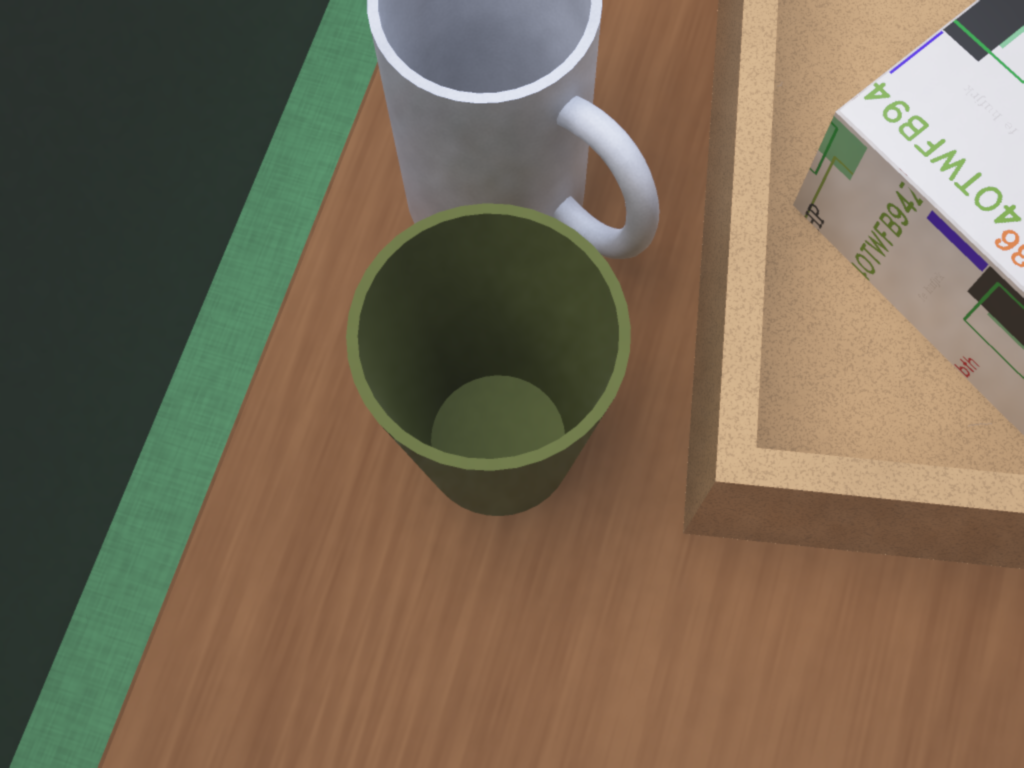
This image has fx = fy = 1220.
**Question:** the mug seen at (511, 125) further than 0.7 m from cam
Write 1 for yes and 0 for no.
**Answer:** 0

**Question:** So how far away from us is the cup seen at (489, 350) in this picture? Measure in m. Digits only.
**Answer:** 0.403

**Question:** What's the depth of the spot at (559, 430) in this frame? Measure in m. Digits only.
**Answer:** 0.416

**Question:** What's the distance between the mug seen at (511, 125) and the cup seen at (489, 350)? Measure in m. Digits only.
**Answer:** 0.086

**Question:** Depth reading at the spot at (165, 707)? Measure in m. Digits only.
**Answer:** 0.393

